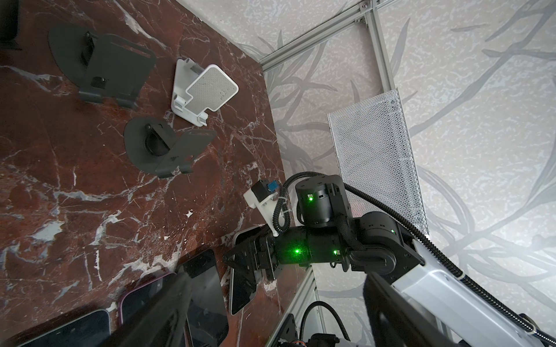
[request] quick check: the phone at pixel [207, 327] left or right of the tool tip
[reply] left
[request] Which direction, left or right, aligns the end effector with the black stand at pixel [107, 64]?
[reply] left
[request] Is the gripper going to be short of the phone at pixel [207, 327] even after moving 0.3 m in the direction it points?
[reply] no
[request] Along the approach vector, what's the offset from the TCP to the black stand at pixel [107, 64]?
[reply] 7.3 in
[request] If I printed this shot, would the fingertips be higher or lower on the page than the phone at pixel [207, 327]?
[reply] higher
